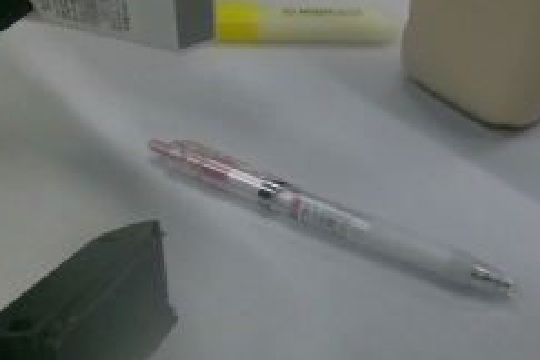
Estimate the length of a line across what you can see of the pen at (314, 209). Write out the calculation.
Actual span ≈ 14.5 cm
Opposite edges: (150, 142), (505, 288)
Span in the image = √((505 - 150)² + (288 - 142)²) = 384 px
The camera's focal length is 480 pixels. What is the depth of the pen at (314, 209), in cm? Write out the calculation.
Distance from the camera = focal length · actual span / span in the image = 480 · 14.5 / 384 = 18.1 cm
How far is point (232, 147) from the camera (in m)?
0.207
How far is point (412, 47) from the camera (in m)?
0.240
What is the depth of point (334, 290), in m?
0.162
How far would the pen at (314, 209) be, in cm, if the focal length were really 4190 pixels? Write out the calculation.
Distance from the camera = focal length · actual span / span in the image = 4190 · 14.5 / 384 = 158.2 cm
